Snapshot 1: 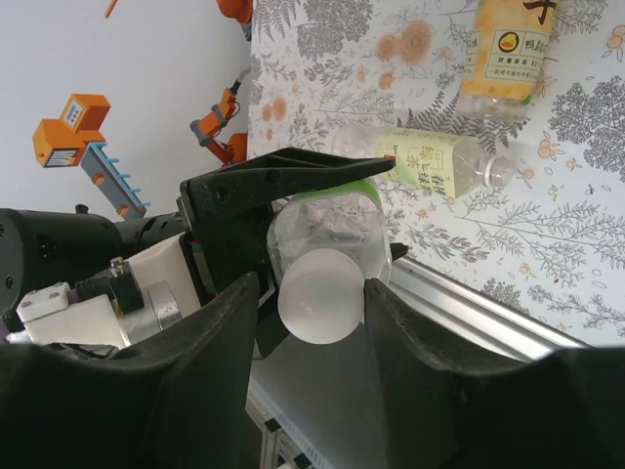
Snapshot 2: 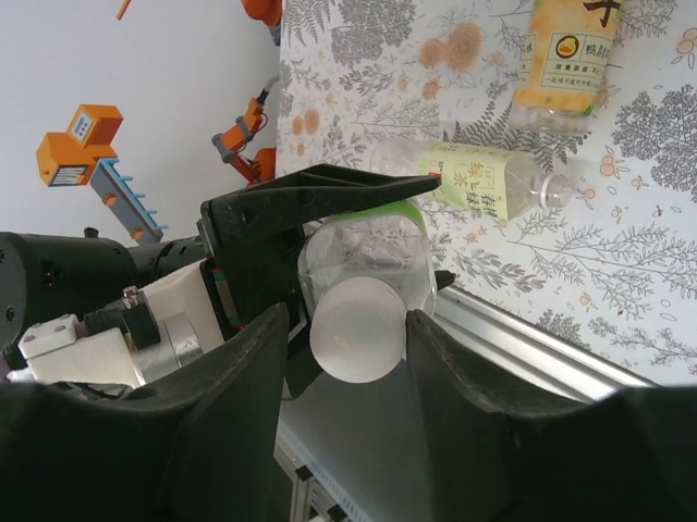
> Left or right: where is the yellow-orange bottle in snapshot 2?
right
